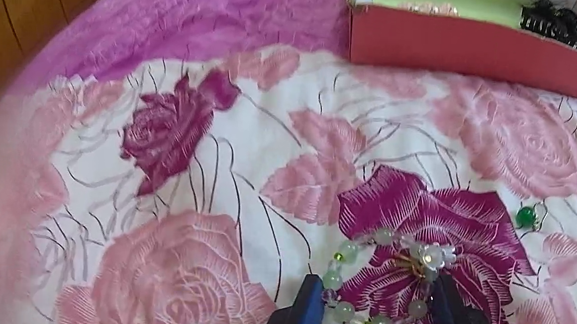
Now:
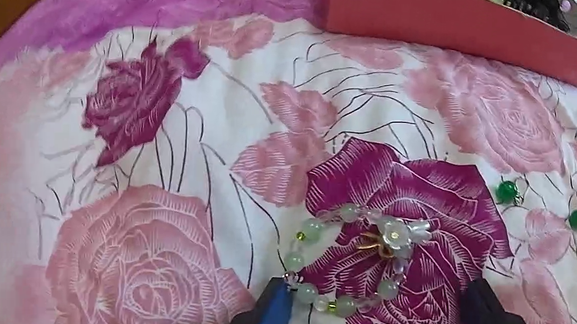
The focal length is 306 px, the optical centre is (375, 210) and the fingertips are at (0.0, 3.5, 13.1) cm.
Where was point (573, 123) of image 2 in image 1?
out of view
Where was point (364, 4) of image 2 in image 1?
[386, 36]
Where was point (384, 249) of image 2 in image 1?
[417, 270]
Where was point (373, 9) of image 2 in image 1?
[395, 40]
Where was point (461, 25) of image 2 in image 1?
[481, 52]
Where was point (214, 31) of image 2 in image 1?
[242, 62]
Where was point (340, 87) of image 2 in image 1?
[367, 117]
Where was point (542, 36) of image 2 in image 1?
[561, 58]
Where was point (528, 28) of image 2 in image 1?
[547, 51]
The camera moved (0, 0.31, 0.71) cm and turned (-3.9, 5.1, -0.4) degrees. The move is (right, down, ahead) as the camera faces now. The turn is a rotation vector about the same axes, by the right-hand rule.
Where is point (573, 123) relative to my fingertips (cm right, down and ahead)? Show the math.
Match in image 1: out of view, so can't triangulate
Estimated depth ~ 18.3 cm
Right of the camera ~ 14.4 cm
Down from the camera ~ -6.3 cm
From the fingertips = (right, down, depth) - fingertips = (14.4, -6.3, 18.3) - (0.0, 3.5, 13.1) = (14.4, -9.8, 5.2) cm
Between the fingers? no
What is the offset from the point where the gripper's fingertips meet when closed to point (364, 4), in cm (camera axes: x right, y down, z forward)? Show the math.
Match in image 1: (386, 36)
Lens distortion: too large to triangulate
Estimated depth ~ 15.6 cm
Right of the camera ~ -0.7 cm
Down from the camera ~ -12.6 cm
From the fingertips = (right, down, depth) - fingertips = (-0.7, -12.6, 15.6) - (0.0, 3.5, 13.1) = (-0.7, -16.1, 2.5) cm
Between the fingers? no
